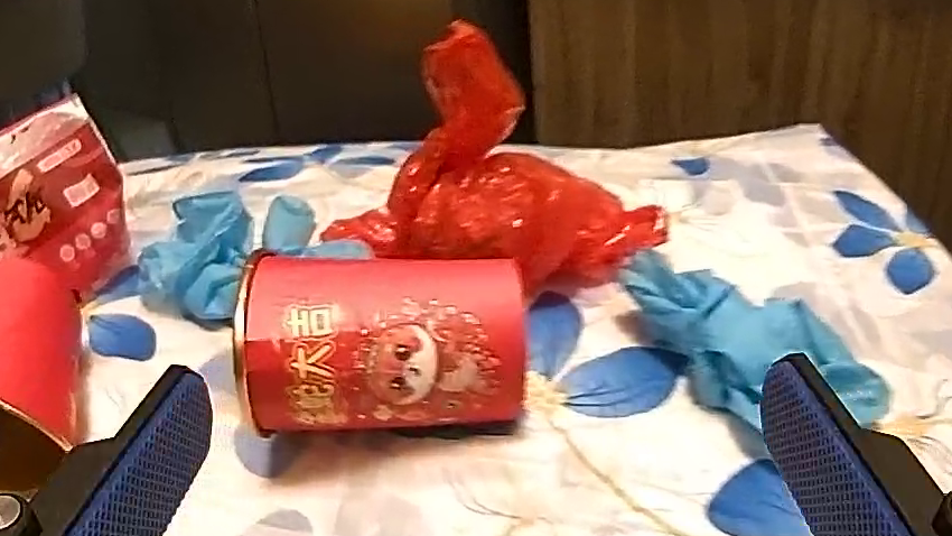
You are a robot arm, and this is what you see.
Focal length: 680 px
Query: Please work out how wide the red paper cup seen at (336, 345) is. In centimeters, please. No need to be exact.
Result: 5 centimeters, roughly.
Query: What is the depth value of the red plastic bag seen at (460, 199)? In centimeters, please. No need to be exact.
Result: I'd estimate 26 centimeters.
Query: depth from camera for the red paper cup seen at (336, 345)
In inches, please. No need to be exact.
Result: Roughly 7 inches.
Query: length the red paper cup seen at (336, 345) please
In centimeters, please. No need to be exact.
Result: Estimated 8 centimeters.
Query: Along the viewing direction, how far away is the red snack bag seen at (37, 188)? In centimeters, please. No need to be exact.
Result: I'd say 27 centimeters.
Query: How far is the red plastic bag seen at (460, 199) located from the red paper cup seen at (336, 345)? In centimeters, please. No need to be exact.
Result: About 9 centimeters.
